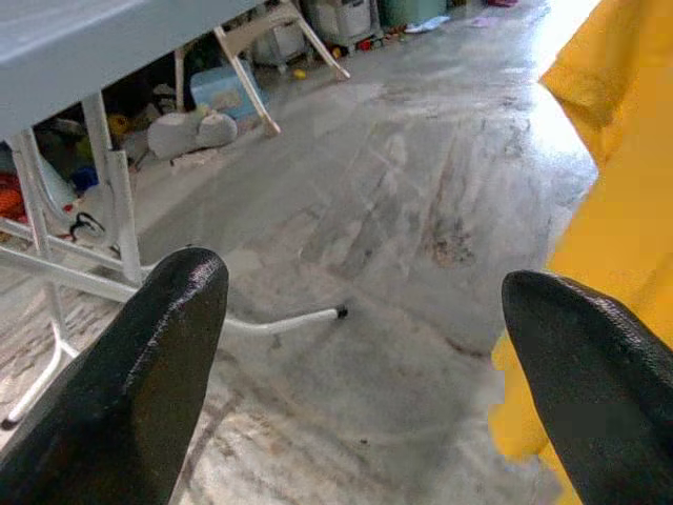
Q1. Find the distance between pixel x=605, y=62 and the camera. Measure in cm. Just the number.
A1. 30.9

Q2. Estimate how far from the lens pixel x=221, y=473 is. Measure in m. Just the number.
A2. 0.796

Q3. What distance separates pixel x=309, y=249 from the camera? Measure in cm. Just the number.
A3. 117.9

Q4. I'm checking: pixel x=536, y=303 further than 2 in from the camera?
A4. Yes.

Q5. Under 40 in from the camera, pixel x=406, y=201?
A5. No.

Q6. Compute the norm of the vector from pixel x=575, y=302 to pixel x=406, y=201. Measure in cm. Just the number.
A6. 119.7

